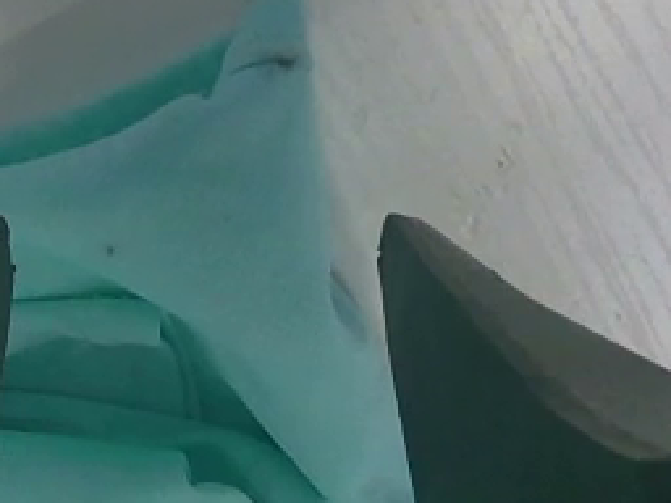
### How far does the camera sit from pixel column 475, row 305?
~111 mm.

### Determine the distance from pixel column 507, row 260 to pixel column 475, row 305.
~99 mm.

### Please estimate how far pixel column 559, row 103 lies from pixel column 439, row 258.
~70 mm.

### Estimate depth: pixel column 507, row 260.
~209 mm.

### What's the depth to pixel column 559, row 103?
~187 mm.

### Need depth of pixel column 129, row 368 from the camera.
~204 mm.

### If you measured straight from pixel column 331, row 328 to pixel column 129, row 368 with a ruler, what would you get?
~43 mm.

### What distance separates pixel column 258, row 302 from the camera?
~181 mm.

